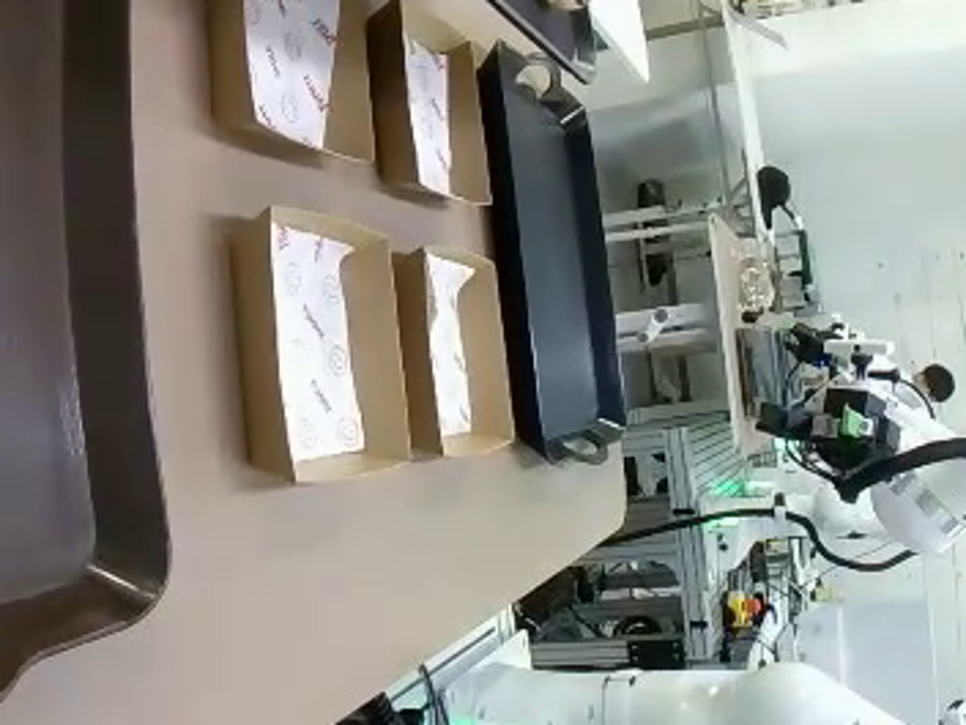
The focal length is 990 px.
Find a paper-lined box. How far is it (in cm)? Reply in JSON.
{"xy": [318, 307], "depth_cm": 57.3}
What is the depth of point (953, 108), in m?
4.062
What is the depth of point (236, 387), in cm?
49.1
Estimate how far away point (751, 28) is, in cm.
394.6
